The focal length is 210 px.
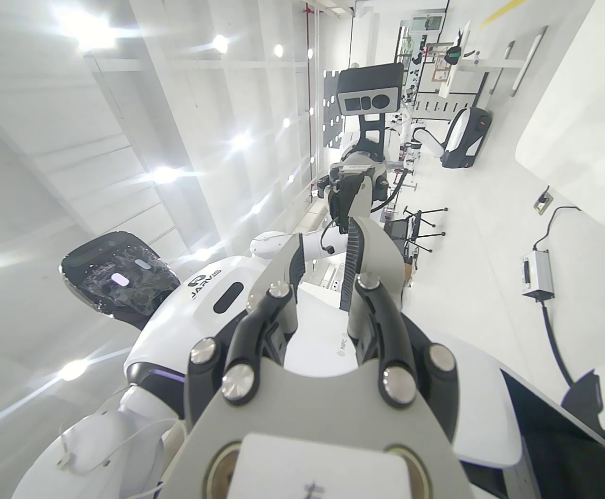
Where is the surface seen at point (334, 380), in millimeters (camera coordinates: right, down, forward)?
(4, 47, 67)

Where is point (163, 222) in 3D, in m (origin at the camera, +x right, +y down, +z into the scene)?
(-2.904, -0.198, 3.884)

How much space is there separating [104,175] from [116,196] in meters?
0.31

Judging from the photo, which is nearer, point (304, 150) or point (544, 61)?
point (544, 61)

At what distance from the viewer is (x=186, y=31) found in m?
3.42

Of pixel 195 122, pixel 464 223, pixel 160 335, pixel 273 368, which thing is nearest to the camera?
pixel 273 368

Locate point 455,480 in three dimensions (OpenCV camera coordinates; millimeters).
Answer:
(32, 58, 49)

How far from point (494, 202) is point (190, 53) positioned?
4914 millimetres

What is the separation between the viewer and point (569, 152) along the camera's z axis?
1.276ft

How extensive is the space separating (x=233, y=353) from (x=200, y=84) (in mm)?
5096

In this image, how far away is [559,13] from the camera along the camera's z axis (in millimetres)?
1658

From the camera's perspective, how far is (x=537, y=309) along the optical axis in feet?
4.17

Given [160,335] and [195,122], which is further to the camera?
[195,122]

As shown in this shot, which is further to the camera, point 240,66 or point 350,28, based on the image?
point 350,28

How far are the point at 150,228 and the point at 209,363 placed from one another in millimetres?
4686

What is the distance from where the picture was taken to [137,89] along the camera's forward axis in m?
3.16

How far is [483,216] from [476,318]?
103.8cm

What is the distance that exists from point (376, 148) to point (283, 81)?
6.97 m

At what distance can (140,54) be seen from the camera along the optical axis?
9.456ft

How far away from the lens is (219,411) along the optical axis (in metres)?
0.06

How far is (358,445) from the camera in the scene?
0.05m

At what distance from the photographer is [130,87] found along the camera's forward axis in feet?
10.16

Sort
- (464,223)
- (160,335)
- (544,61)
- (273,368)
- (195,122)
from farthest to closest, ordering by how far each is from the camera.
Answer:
(195,122) > (464,223) > (544,61) > (160,335) > (273,368)
